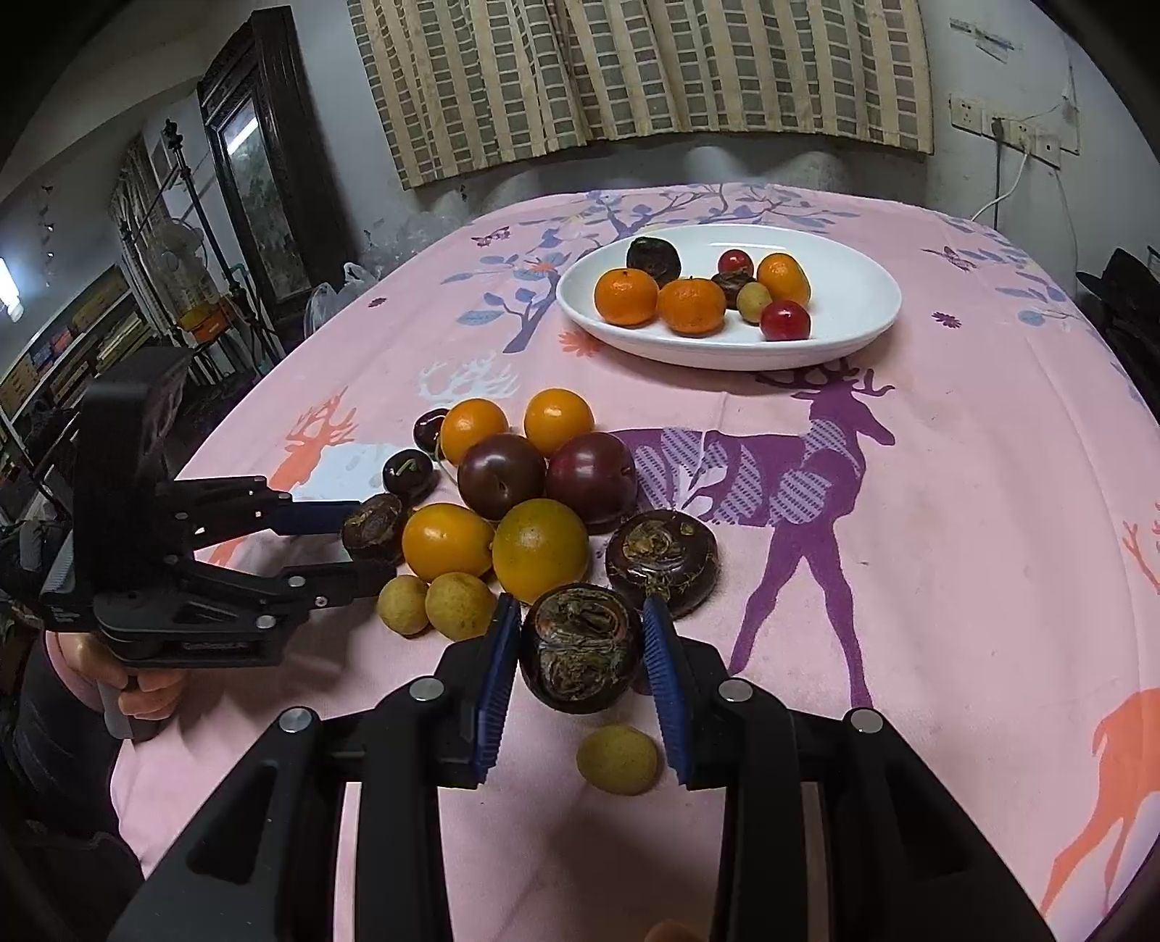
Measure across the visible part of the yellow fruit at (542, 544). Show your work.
Physical size ≈ 3.7 cm
Endpoints: (493, 568), (584, 525)
Size in the image = sqrt((584 - 493)^2 + (568 - 525)^2) = 101 px
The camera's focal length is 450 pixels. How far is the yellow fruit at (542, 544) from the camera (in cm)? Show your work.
Depth = focal length * physical size / size in the image = 450 * 3.7 / 101 = 16.5 cm
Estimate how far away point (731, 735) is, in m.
0.067
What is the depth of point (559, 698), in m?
0.104
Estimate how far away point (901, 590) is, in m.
0.137
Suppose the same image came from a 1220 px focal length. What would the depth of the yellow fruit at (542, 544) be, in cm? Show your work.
Depth = focal length * physical size / size in the image = 1220 * 3.7 / 101 = 44.7 cm
